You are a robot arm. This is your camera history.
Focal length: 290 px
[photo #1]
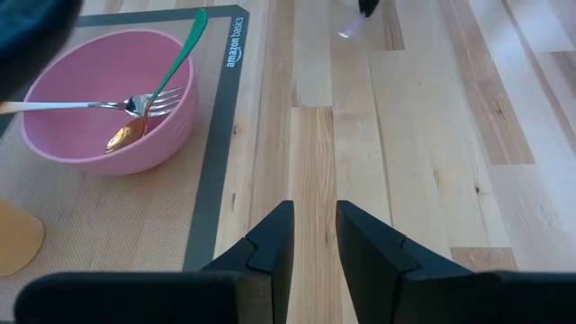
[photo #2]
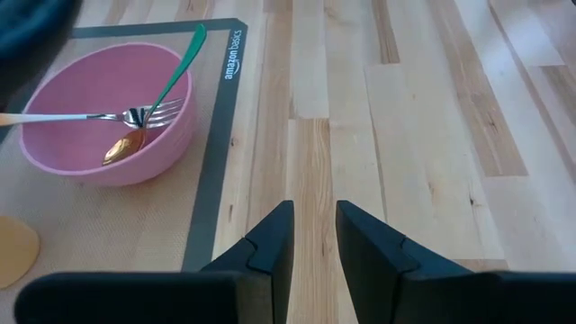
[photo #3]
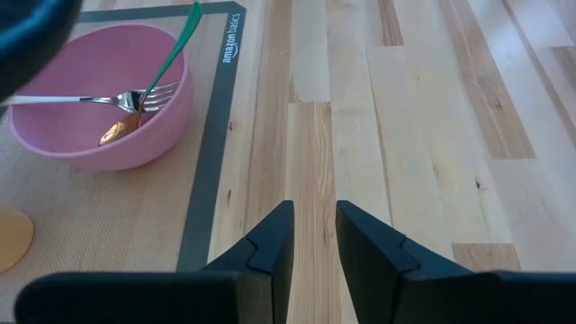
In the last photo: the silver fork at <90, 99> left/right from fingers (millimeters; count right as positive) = -199
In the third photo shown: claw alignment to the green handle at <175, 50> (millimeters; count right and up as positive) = -112, 63
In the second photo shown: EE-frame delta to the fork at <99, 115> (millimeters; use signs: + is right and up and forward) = -197, 4, 185
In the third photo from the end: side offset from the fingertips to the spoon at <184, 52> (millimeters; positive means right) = -105
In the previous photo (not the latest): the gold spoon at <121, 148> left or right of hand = left
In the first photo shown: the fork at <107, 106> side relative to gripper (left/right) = left
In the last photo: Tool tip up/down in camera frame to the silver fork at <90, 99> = up
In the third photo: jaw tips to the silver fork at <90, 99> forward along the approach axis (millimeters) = 179
